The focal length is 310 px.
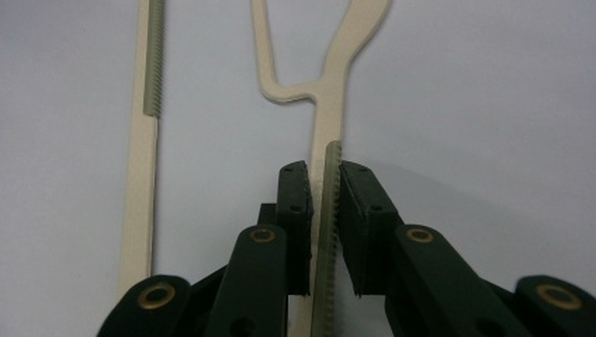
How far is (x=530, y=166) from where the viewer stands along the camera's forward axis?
10.4cm

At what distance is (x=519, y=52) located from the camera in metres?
0.12

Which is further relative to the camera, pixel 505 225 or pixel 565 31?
pixel 565 31

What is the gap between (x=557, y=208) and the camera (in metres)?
0.10

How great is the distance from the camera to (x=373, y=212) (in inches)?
2.74

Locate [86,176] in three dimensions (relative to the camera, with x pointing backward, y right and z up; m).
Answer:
(-0.108, -0.075, -0.003)

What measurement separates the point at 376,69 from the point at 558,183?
0.247 ft

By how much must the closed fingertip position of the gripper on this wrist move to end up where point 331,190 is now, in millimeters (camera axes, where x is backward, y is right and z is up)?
(22, 1, 0)

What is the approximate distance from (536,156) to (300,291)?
3.58 inches

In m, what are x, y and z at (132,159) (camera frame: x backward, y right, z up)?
(-0.106, -0.057, 0.003)

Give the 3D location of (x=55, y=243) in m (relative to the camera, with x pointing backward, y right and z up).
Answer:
(-0.116, -0.092, -0.029)

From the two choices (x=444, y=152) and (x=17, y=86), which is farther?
(x=17, y=86)

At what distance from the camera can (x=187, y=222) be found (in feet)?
0.32

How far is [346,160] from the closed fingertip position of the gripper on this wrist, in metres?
0.02

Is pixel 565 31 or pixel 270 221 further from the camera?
pixel 565 31

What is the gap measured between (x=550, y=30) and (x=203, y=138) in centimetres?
14.8

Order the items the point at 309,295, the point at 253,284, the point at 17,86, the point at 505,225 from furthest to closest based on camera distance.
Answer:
the point at 17,86, the point at 505,225, the point at 309,295, the point at 253,284

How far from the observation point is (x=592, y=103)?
0.10 meters

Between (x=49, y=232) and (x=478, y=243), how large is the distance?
0.15 meters

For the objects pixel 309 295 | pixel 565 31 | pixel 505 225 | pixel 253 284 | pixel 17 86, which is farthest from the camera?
pixel 17 86

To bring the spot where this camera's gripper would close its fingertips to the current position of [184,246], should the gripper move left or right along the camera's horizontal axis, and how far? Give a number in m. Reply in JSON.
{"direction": "left", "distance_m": 0.043}

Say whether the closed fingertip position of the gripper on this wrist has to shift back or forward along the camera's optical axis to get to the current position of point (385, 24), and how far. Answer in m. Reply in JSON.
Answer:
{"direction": "forward", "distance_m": 0.024}

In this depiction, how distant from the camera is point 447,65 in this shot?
0.13m

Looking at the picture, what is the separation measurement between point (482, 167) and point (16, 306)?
0.18 m

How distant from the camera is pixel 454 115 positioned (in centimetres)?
10.6

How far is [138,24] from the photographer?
147 millimetres

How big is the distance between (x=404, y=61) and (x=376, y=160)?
55mm
